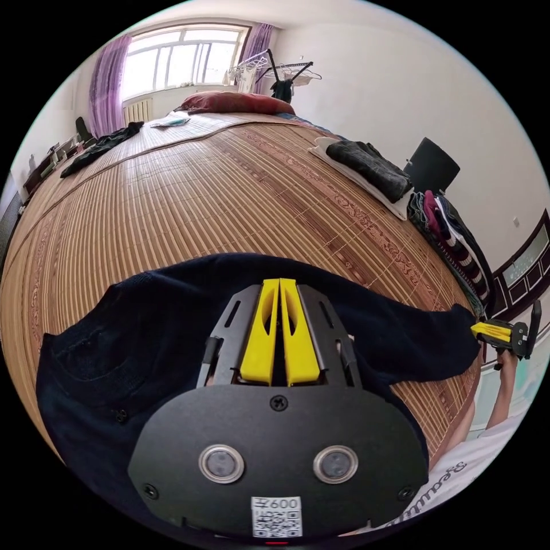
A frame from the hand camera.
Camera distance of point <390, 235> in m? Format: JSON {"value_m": 0.296}
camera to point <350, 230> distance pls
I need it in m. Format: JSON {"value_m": 0.285}
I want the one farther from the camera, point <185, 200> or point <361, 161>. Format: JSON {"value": "point <361, 161>"}
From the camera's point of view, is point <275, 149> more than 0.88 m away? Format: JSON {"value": false}
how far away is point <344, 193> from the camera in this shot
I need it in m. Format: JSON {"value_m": 0.330}
